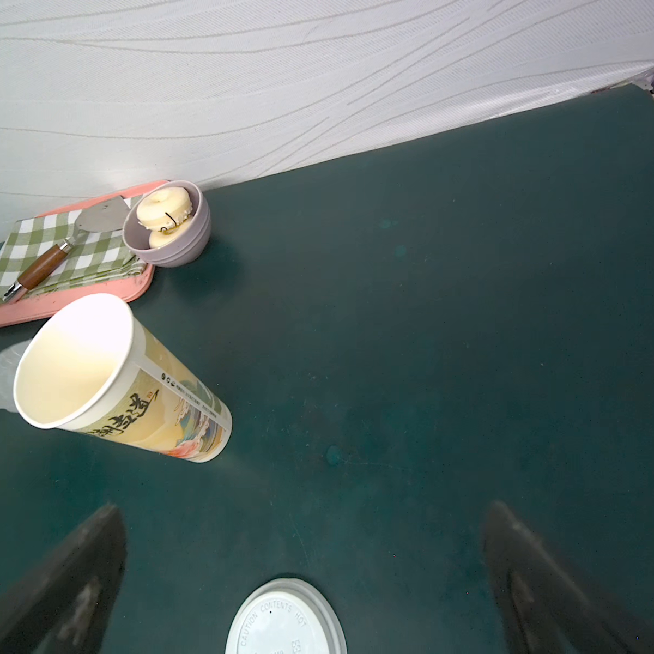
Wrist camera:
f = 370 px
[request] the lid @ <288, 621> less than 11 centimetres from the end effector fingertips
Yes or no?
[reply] no
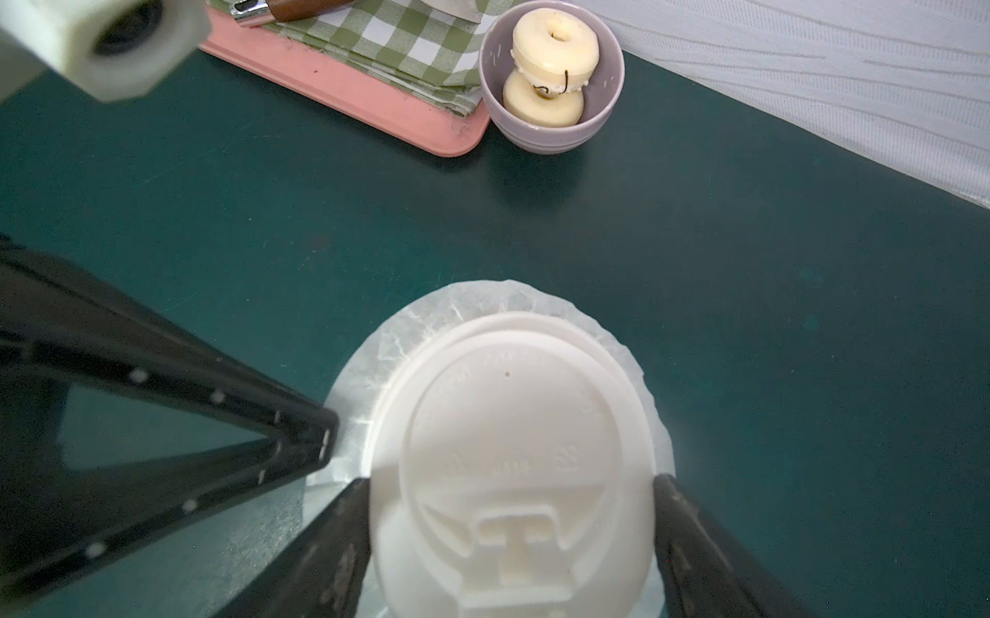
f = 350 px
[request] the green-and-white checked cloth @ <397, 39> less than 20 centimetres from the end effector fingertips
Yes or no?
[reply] no
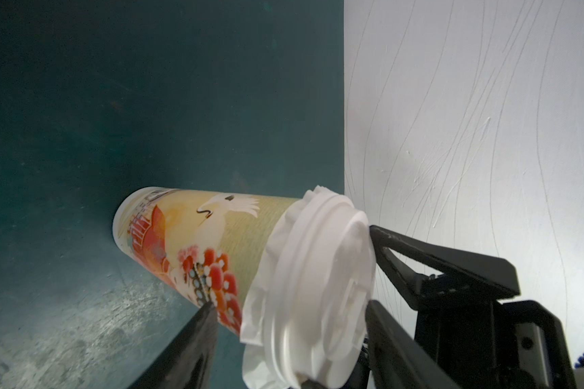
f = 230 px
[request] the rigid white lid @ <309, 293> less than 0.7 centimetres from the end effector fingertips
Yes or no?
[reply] no
